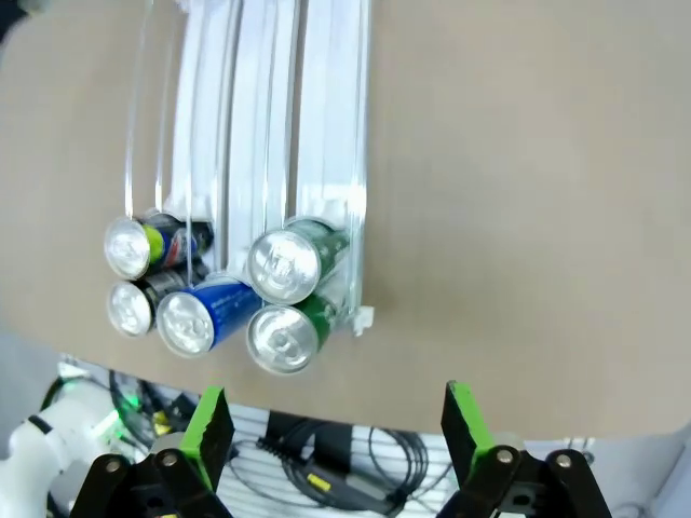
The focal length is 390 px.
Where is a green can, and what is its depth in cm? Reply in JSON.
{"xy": [294, 258], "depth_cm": 25.2}
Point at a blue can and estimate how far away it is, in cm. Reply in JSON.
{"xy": [200, 315], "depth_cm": 27.3}
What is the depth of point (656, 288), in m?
0.334
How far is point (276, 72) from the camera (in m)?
0.365
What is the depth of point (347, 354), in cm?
41.0
